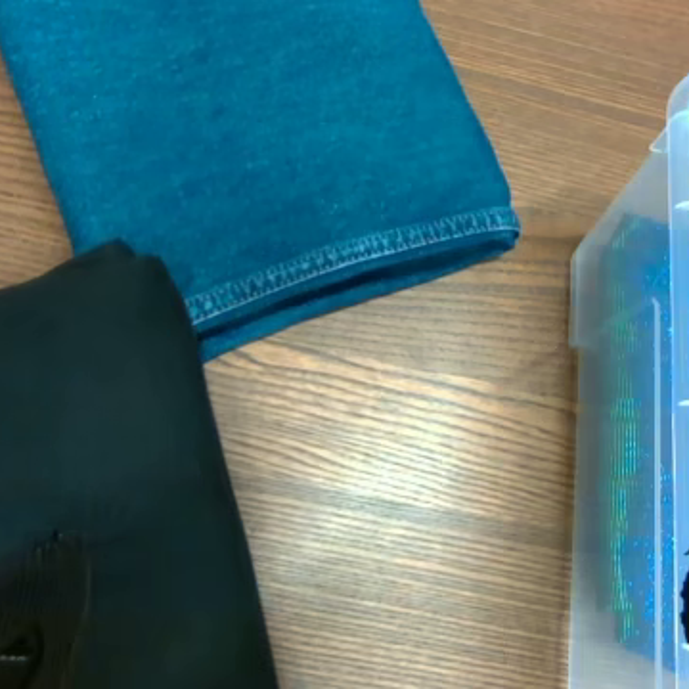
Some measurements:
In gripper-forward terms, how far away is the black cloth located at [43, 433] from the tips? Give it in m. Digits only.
0.139

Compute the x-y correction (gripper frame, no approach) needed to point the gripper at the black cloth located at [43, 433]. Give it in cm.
left: 13.8; down: 7.0

